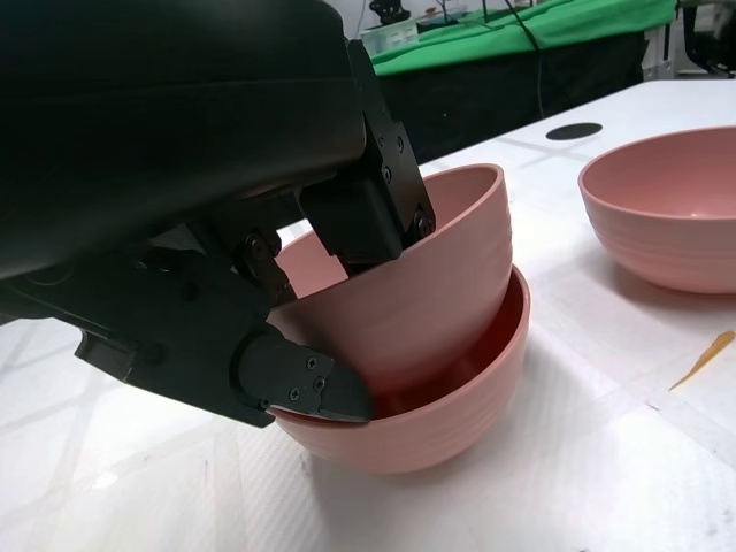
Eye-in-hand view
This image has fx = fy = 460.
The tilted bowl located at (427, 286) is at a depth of 0.129 m.
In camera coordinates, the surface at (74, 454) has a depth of 0.259 m.
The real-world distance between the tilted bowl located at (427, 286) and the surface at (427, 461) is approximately 0.070 m.
